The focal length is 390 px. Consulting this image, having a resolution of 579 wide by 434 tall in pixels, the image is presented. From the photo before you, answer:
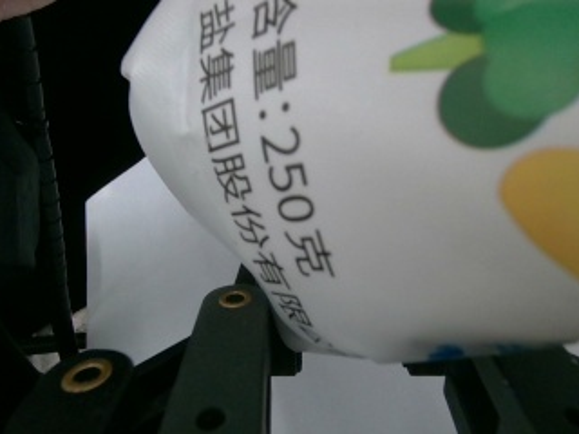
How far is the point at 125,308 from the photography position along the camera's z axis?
24.6 centimetres

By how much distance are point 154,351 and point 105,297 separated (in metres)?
0.077

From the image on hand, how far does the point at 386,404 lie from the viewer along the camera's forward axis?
136 millimetres

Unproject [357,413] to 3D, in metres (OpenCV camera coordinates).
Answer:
(0.024, 0.070, 0.139)

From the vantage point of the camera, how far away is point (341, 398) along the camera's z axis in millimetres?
145

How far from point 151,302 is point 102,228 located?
0.429 ft

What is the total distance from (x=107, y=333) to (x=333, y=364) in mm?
151

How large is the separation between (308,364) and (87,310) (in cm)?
17.6

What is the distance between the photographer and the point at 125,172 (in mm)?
393

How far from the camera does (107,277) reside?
28.1 centimetres

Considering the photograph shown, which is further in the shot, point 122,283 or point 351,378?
point 122,283

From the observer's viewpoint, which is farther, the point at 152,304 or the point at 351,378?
the point at 152,304

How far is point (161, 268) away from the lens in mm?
256

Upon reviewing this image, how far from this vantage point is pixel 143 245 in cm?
28.6

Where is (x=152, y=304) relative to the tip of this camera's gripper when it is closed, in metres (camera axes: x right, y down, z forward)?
(-0.094, 0.045, 0.124)

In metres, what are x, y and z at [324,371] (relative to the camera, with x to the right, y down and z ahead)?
(0.014, 0.061, 0.155)

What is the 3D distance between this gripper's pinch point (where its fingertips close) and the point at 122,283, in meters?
0.203

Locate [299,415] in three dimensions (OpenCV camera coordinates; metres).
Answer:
(0.004, 0.075, 0.149)

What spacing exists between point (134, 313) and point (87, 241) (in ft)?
0.420

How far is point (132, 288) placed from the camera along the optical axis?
256mm

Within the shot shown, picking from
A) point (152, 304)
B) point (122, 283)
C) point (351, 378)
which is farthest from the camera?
point (122, 283)

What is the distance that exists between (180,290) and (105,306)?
6.2 centimetres

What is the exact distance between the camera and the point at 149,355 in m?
0.209

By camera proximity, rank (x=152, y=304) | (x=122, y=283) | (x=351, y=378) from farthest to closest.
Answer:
(x=122, y=283) > (x=152, y=304) > (x=351, y=378)
